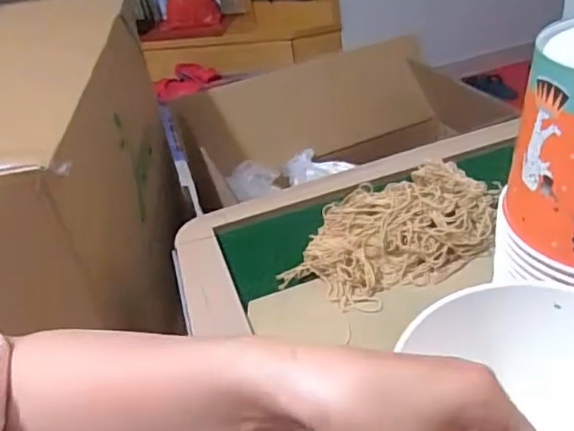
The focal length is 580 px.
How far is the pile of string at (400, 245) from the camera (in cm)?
64.0
